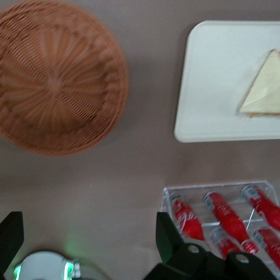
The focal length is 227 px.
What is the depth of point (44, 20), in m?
0.400
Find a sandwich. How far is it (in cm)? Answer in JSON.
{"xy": [270, 93], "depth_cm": 53.0}
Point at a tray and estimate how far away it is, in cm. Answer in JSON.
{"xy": [211, 87], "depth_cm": 51.1}
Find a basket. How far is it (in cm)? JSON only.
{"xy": [49, 76], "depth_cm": 46.1}
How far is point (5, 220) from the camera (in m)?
0.133
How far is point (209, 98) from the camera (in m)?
0.523
